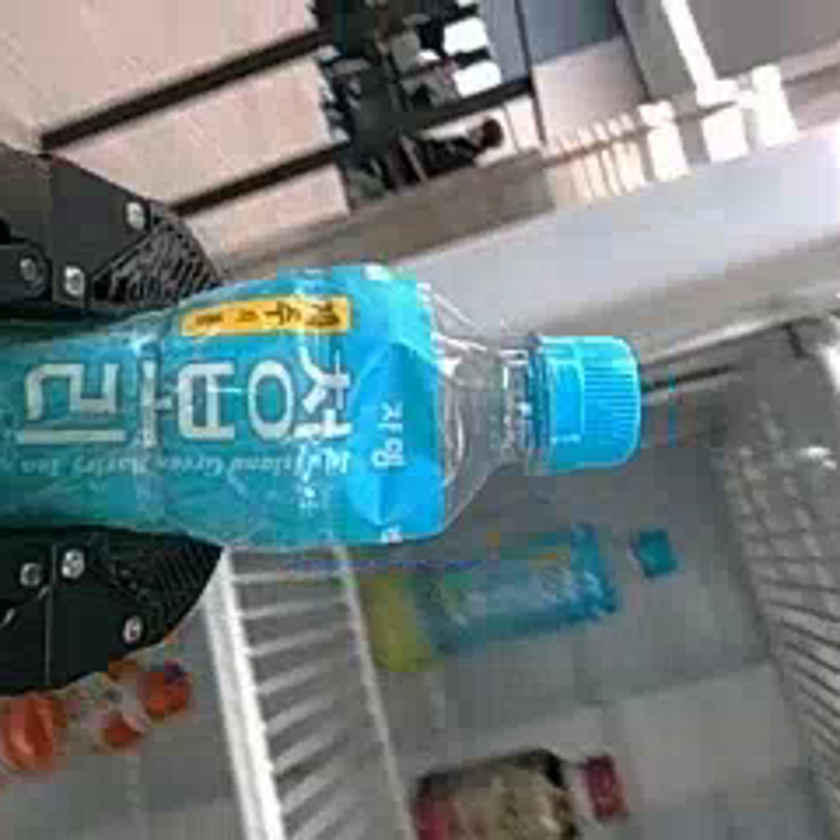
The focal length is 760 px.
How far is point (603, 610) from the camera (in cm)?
47.2
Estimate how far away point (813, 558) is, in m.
0.437
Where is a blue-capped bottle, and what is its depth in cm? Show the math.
Position in the image: (295, 411)
Edge pixels: (229, 289), (245, 544)
Size in the image = √((245 − 229)² + (544 − 289)²) = 256 px
Real size ≈ 5.1 cm
Distance = focal length × real size ÷ size in the image = 760 × 5.1 ÷ 256 = 15.1 cm
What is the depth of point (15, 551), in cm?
12.1
